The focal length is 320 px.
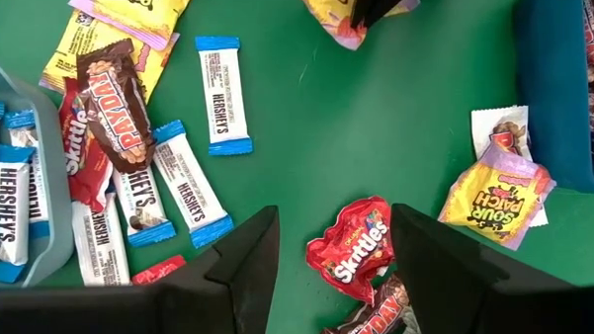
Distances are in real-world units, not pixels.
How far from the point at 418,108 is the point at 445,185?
69 millimetres

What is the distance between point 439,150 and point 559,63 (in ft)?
0.334

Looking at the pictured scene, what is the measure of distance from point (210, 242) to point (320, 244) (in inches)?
3.35

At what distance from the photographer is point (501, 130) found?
0.260 metres

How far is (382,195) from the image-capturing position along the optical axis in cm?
26.5

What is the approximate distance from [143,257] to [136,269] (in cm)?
1.0

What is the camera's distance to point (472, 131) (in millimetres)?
271

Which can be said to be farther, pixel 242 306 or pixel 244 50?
pixel 244 50

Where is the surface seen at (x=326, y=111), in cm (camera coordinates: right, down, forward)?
(2.4, -4.6, 26.6)

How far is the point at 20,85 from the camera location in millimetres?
203

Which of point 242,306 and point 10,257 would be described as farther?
point 10,257

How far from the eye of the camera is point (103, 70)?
224 mm

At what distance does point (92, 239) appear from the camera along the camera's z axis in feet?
0.774

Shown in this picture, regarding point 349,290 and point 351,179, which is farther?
point 351,179

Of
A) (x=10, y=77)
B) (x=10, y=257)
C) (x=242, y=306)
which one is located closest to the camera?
(x=242, y=306)

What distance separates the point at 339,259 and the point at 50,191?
20.4 centimetres

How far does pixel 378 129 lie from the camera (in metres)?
0.268

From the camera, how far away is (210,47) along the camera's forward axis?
254mm

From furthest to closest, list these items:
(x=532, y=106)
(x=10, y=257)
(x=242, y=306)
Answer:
(x=532, y=106) > (x=10, y=257) > (x=242, y=306)

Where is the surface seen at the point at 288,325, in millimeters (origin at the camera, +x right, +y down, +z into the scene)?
(-7, 126, 254)

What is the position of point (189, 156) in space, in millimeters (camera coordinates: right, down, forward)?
(-82, -8, 247)

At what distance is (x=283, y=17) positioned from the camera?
0.878 ft

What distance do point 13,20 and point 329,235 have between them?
0.295 metres
